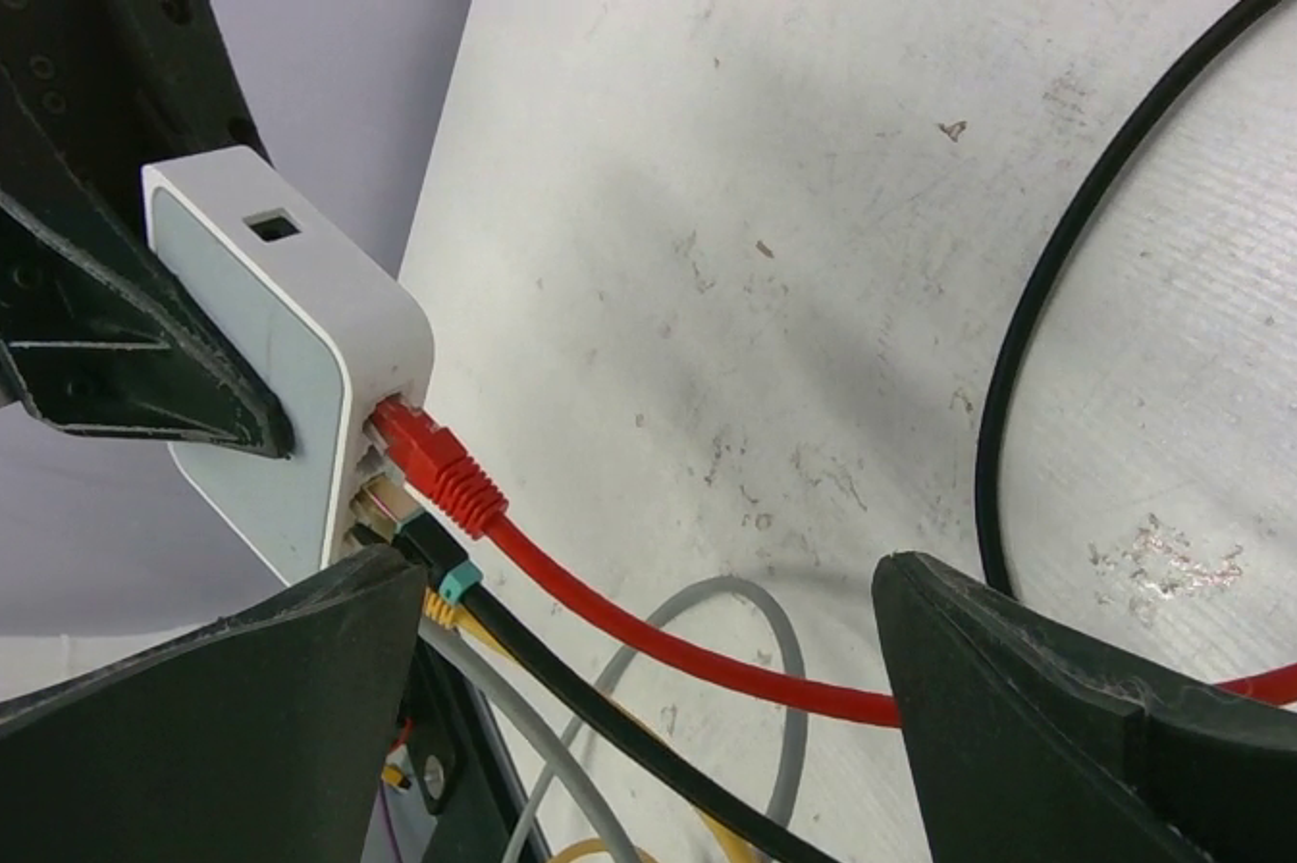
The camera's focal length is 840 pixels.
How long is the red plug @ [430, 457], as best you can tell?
approx. 3.5 centimetres

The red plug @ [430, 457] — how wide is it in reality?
approx. 1.4 centimetres

